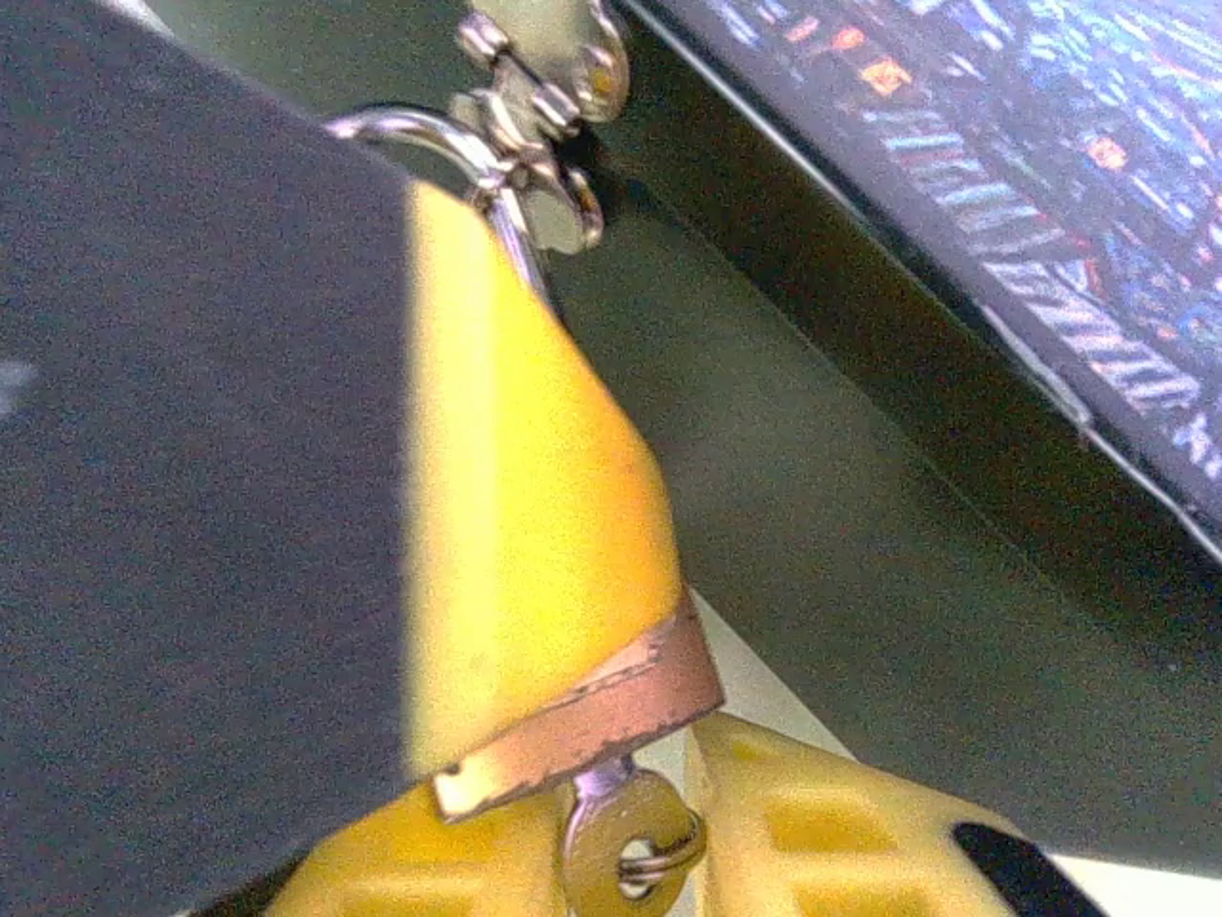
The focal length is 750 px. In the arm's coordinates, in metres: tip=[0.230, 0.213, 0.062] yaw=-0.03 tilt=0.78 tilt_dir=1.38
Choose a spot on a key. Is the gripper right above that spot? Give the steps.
Key: at (602, 837)
Spot straight below the gripper: (630, 751)
Error right in the picture: about -0.006 m
Error up in the picture: about -0.007 m
Picture right, in the arm's axes = (cos(yaw), sin(yaw)) = (cos(-0.03), sin(-0.03)) = (1.000, -0.030)
Picture up, in the arm's axes = (-sin(yaw), cos(yaw)) = (0.030, 1.000)
Move = error right * picture right + error up * picture up = -0.006 * (1.000, -0.030) + (-0.007) * (0.030, 1.000) = (-0.006, -0.007) m
Target = tip + move = (0.230, 0.213) + (-0.006, -0.007) = (0.224, 0.206) m
Length of the move = sqrt((-0.006)^2 + (-0.007)^2) = 0.009 m
Lined up (within 0.02 m)? 0.009 < 0.02, so yes
